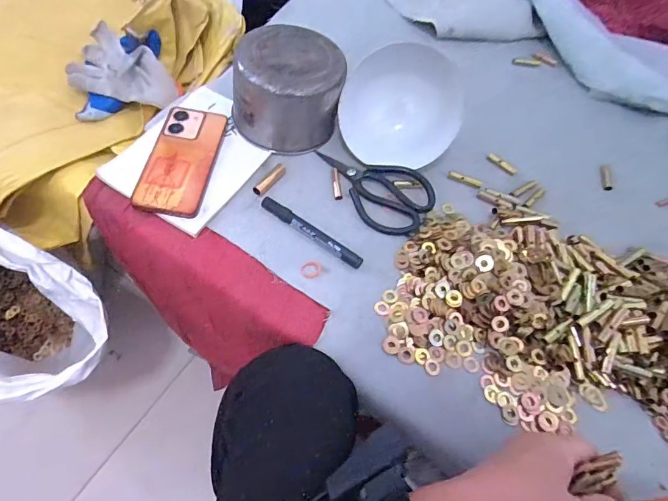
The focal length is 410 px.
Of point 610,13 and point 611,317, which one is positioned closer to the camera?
point 611,317

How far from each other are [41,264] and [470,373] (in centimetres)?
55.0

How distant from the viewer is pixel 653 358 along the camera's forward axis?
441 millimetres

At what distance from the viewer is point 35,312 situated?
762mm

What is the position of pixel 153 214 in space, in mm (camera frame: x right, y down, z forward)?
(-206, -41, 450)

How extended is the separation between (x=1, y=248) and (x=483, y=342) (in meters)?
0.612

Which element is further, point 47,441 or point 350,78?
point 47,441

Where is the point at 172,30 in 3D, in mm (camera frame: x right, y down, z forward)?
(-261, -355, 640)

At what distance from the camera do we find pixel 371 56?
1.658ft

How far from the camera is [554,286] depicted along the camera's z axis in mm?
465

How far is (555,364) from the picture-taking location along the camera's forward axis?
1.430 ft

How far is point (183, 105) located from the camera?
1.747 feet

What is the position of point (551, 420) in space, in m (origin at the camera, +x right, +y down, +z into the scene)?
(0.206, 0.163, 0.414)

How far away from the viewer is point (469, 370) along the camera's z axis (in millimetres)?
427

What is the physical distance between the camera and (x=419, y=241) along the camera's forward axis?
0.487 meters

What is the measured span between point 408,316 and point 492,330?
8.8 cm

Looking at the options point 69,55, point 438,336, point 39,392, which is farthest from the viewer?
point 69,55

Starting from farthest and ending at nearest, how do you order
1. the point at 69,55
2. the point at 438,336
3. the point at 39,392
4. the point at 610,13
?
1. the point at 610,13
2. the point at 69,55
3. the point at 39,392
4. the point at 438,336

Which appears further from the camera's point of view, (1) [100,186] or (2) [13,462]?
(2) [13,462]

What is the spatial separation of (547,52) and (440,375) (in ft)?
1.844

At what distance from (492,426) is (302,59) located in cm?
44.1

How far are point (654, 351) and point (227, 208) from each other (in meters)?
0.469

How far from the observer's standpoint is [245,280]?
0.436 metres
